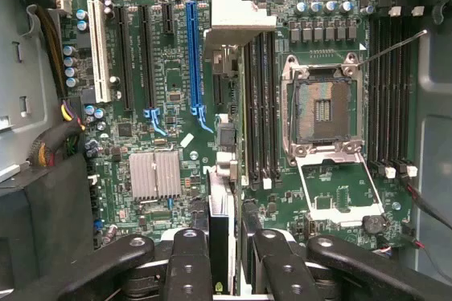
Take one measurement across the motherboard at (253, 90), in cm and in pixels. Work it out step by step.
True size ≈ 31.0 cm
Edges: (80, 98), (415, 84)
Size in pixels = √((415 - 80)² + (98 - 84)²) = 335 px
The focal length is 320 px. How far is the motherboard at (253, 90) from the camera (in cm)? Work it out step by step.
Depth = focal length × true size / size in pixels = 320 × 31.0 / 335 = 29.6 cm
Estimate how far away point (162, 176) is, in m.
0.289
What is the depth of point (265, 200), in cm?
30.5
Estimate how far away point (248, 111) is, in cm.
29.0
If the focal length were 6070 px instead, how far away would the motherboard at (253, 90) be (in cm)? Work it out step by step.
Depth = focal length × true size / size in pixels = 6070 × 31.0 / 335 = 561.7 cm
